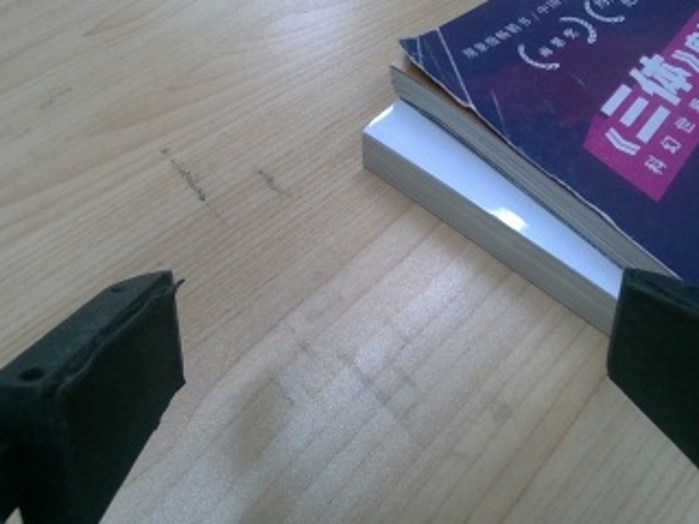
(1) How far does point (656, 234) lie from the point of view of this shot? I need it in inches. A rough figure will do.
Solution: Approximately 5 in
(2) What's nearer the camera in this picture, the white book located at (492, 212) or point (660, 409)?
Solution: Point (660, 409)
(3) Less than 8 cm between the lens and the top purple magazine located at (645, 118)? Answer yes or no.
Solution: No
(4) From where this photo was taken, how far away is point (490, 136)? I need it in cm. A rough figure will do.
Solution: Approximately 13 cm
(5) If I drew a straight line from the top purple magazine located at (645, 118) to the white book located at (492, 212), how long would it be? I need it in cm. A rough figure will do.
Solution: Approximately 5 cm
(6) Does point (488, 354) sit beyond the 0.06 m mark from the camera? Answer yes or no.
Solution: Yes
